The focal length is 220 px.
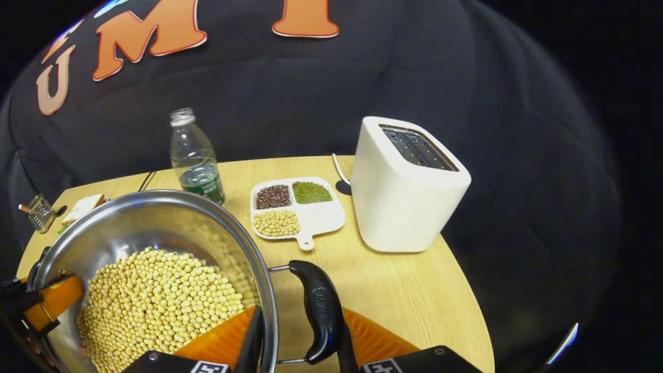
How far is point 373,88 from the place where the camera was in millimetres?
553

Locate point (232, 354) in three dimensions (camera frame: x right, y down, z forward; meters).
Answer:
(-0.040, 0.082, 0.064)

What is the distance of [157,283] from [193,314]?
0.191 ft

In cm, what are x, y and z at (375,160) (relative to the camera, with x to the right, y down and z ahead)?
(6.0, -4.1, 30.1)

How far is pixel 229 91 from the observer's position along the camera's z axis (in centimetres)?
48.9

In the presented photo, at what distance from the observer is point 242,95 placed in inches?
19.94

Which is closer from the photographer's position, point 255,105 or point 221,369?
point 221,369

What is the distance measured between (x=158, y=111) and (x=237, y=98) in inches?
8.88

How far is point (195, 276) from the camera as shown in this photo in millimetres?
171

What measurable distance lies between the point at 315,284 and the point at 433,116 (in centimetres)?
67.6

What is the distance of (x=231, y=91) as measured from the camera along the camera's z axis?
49.0cm

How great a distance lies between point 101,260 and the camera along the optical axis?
0.139 metres

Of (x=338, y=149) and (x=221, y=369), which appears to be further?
(x=338, y=149)

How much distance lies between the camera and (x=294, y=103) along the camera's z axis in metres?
0.555

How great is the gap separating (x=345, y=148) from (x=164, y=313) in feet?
2.045

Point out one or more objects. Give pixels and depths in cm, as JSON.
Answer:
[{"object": "pot", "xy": [154, 226], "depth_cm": 18.0}]

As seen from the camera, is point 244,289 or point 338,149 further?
point 338,149

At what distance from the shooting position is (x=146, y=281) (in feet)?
0.491
